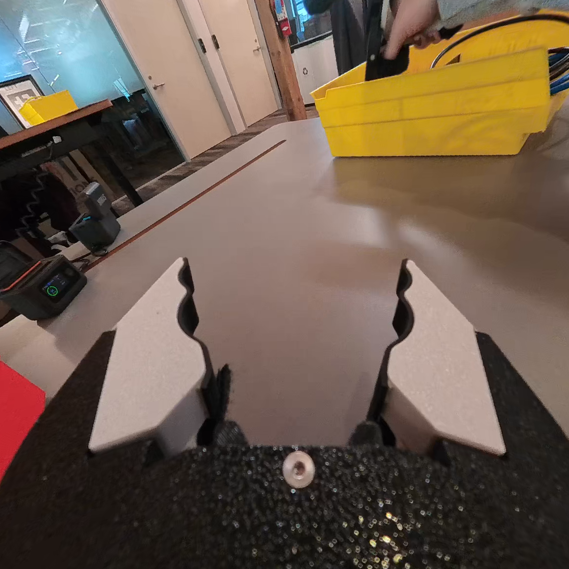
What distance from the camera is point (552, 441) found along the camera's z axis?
5.6 cm

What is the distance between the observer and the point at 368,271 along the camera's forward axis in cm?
24.0

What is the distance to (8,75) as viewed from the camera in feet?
8.614

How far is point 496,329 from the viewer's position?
0.166 metres

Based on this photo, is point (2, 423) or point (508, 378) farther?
point (2, 423)

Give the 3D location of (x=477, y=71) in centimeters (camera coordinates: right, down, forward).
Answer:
(19.9, -21.9, 26.8)

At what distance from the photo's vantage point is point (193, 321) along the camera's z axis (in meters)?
0.109

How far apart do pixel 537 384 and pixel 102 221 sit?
58.5 cm

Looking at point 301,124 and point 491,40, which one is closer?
point 491,40

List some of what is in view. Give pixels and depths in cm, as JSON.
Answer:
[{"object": "grey table", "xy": [322, 225], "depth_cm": 32.3}]

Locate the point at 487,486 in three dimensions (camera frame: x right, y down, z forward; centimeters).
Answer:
(3.8, 3.8, 5.0)

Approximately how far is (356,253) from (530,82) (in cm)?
23.4

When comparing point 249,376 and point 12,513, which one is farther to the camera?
point 249,376

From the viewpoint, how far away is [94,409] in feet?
0.214

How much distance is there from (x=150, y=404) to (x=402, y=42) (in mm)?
454

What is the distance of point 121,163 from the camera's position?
348.7cm

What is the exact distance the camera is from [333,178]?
413 millimetres

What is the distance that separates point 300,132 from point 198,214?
15.12 inches
